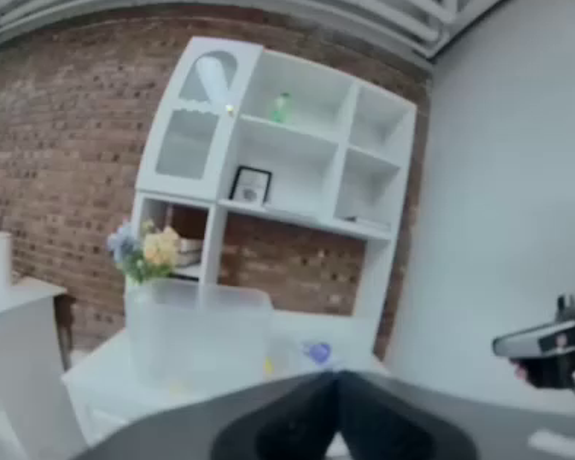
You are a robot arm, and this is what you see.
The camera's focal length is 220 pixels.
1. Tell me the distance from the viewpoint to pixel x=283, y=246. [cm]
110.2
2. How long would a straight line from pixel x=248, y=208 to pixel x=326, y=113 be, in cm?
67.3
3. What's the z-distance of pixel x=391, y=148 from the camera, in cm?
98.8
4. How far from the camera would you say pixel x=130, y=250 is, in cm?
65.9
5. Pixel x=248, y=208 vs pixel x=326, y=113: is the first one nearer the camera?
Yes
6. Based on this photo, what's the distance between pixel x=477, y=129 and pixel x=162, y=152, in cm?
137.9
7. what is distance of pixel x=162, y=152 to the camera
[cm]
76.4
